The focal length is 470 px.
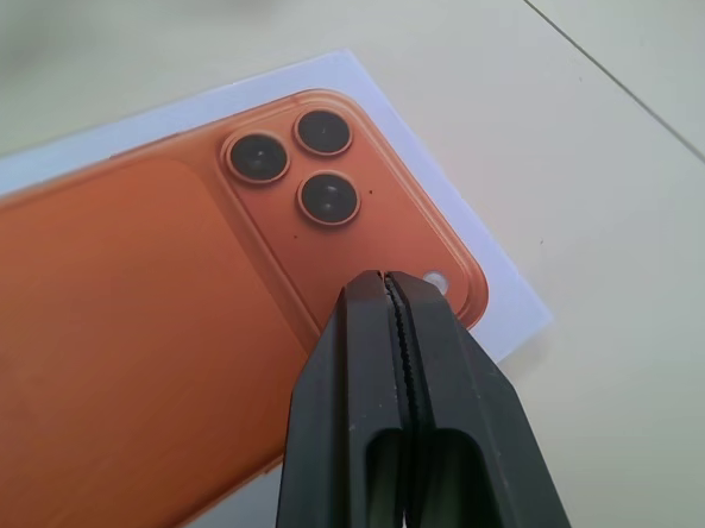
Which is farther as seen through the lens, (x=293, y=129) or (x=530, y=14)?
(x=530, y=14)

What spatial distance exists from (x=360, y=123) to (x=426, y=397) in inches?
3.93

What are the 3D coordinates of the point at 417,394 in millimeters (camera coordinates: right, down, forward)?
(9, 17, 63)

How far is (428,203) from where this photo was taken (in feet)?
0.412

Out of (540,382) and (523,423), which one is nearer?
(523,423)

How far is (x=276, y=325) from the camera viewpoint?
10.1 centimetres

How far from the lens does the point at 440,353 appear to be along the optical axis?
0.067 meters

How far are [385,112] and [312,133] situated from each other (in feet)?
0.152

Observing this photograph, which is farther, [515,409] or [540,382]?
[540,382]

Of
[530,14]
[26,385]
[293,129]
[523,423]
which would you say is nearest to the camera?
[523,423]

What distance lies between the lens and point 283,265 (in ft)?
0.354

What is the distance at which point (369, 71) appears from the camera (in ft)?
0.580

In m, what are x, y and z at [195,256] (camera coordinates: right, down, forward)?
(-0.036, -0.002, 0.106)

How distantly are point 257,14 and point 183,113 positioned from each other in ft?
0.223

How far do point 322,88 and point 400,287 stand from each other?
3.87 inches

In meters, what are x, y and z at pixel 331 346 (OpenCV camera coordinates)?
(-0.003, 0.012, 0.069)

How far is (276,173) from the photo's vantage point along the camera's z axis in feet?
0.390

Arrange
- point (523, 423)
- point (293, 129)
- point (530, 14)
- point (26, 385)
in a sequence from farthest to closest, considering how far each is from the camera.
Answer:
1. point (530, 14)
2. point (293, 129)
3. point (26, 385)
4. point (523, 423)

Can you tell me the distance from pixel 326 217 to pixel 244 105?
54 millimetres

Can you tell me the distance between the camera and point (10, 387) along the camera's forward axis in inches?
3.62

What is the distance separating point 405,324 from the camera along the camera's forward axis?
0.241 feet

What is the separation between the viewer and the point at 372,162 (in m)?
0.129
